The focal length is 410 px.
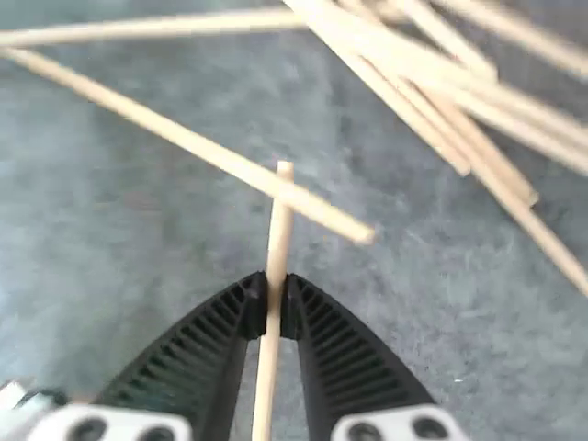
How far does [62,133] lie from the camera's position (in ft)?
0.592

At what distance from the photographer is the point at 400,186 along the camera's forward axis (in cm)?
16.0

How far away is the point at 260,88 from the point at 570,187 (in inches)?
4.73

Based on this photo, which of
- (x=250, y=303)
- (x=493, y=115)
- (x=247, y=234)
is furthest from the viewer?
(x=247, y=234)

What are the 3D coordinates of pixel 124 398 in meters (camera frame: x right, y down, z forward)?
(-0.035, 0.035, 0.081)

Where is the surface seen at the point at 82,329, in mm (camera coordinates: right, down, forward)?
(-104, 51, 197)

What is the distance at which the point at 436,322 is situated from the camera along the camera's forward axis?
16.8 centimetres

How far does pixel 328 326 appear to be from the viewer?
109 mm

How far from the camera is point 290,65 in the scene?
15.8 centimetres

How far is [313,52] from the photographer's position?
0.509 feet

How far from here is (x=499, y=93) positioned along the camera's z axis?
14.2 centimetres

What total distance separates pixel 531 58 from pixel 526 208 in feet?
0.171

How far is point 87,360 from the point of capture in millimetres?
199

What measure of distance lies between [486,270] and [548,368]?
1.85 inches

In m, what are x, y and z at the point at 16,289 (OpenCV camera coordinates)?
(-0.137, 0.033, 0.199)

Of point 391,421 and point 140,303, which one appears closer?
point 391,421

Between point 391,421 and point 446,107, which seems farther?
point 446,107

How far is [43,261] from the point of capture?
0.194m

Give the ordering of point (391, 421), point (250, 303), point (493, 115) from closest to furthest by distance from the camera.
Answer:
1. point (391, 421)
2. point (250, 303)
3. point (493, 115)

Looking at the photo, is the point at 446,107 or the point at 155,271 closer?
the point at 446,107

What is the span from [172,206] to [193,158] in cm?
2.3

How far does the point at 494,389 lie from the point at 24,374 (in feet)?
0.722

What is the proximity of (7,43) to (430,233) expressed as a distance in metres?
0.195
